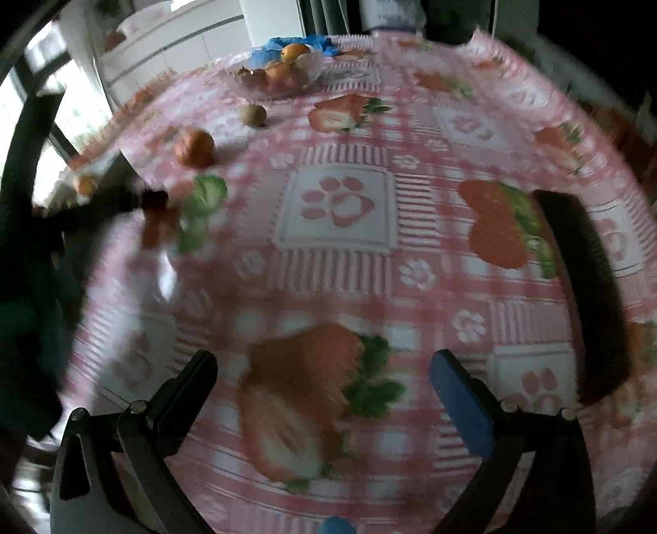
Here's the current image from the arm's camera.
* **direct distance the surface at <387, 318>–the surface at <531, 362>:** 9cm
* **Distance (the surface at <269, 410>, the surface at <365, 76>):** 36cm
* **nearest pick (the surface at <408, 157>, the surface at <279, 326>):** the surface at <279, 326>
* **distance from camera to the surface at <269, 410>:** 11cm
